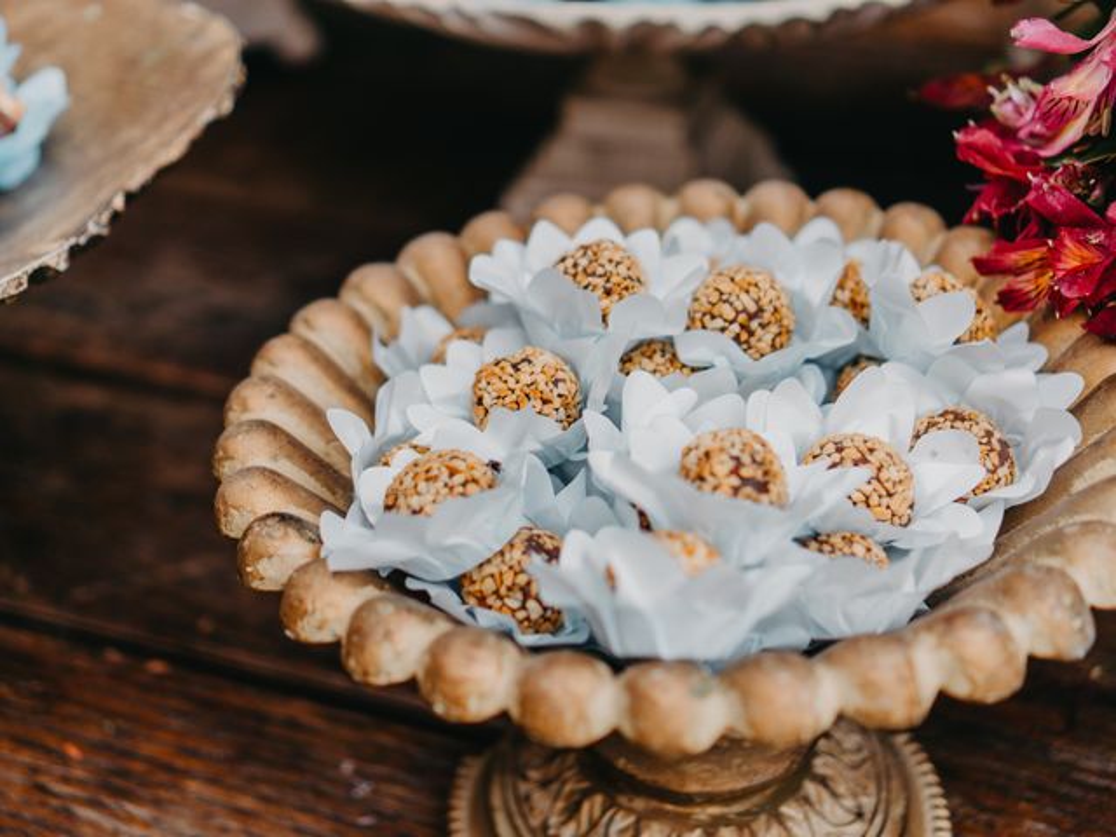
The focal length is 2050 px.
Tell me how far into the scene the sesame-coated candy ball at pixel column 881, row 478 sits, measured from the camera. Approximately 0.502 m.
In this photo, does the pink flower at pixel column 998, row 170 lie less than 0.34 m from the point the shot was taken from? No.
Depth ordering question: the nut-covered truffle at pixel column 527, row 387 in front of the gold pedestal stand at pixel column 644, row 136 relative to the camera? Yes.
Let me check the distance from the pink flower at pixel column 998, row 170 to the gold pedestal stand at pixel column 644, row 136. Approximately 0.291 m.
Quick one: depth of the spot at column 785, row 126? Approximately 0.974 m.
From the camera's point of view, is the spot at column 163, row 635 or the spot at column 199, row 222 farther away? The spot at column 199, row 222.
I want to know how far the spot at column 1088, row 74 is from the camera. Approximately 0.543 m.
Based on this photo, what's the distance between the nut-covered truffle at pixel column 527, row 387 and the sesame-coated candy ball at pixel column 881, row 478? Approximately 0.094 m.
